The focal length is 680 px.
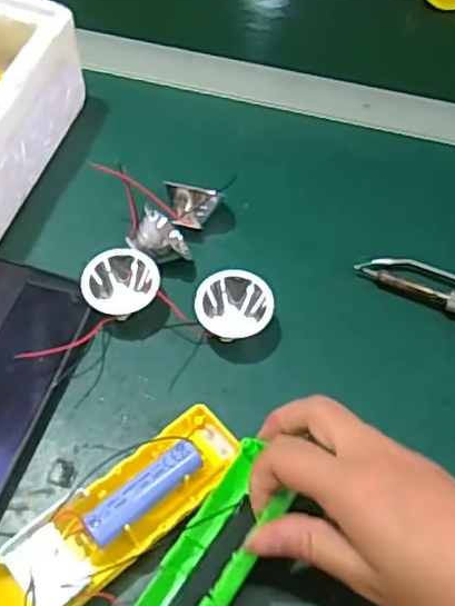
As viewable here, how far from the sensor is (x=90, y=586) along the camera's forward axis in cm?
32.8

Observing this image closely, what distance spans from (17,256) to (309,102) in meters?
0.242

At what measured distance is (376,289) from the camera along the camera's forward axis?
44.3cm

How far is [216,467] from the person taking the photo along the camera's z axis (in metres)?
0.368

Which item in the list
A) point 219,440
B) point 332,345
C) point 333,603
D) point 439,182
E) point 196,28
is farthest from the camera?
point 196,28

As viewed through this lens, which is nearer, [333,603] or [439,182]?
[333,603]

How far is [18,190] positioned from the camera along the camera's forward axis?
447 millimetres

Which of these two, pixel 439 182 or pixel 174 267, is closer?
pixel 174 267

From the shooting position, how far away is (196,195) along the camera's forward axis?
17.29 inches

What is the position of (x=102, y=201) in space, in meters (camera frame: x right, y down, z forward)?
(-0.085, -0.069, 0.461)

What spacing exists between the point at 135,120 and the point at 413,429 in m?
0.293

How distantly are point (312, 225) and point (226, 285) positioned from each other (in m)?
0.100

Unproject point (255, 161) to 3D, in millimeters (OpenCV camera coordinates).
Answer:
(20, -101, 483)

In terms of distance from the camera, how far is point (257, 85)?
20.66 inches

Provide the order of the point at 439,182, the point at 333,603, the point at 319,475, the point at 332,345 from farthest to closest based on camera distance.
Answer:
1. the point at 439,182
2. the point at 332,345
3. the point at 333,603
4. the point at 319,475

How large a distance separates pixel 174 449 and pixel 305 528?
0.082 m

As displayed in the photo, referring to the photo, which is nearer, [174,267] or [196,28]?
[174,267]

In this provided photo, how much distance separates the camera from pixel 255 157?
0.485 m

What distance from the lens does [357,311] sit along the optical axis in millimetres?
435

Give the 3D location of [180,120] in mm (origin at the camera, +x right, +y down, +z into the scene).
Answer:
(-35, -137, 506)

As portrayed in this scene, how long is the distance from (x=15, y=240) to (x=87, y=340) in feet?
0.303

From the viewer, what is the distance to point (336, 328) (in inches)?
16.84

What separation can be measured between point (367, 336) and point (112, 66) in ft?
0.946
